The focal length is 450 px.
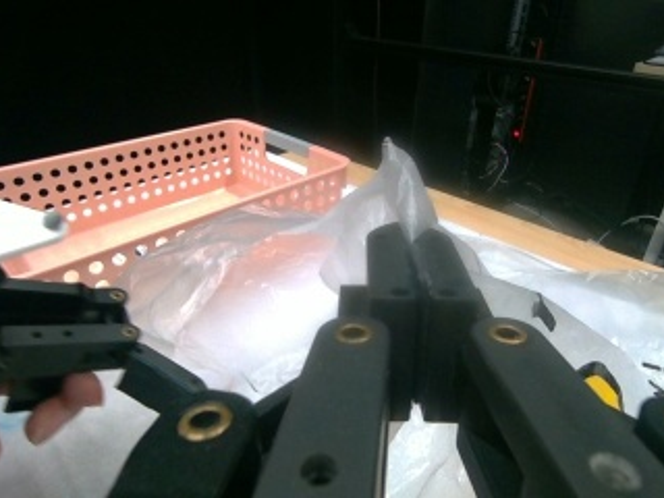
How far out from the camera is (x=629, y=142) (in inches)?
57.92

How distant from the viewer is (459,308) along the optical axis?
7.6 centimetres

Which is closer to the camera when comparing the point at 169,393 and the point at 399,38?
the point at 169,393

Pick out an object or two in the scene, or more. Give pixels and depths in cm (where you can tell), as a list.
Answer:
- plastic bag (393, 187)
- pink perforated basket (187, 173): 54.1 cm

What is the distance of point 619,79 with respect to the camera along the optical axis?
33.82 inches

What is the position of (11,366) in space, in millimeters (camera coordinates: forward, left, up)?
(169, 113, -42)

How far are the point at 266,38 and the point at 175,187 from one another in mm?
1010

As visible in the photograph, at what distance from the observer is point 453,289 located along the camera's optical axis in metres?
0.080

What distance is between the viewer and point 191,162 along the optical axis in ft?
1.764

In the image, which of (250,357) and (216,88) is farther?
(216,88)

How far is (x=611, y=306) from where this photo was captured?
0.281 metres

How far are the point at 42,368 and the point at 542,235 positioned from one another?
0.463 metres

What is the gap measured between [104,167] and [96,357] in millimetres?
340

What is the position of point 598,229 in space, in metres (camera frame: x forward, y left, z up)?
(1.624, -1.008, 0.075)

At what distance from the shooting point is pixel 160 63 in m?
1.163

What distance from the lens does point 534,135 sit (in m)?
1.801

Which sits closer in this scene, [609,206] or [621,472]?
[621,472]
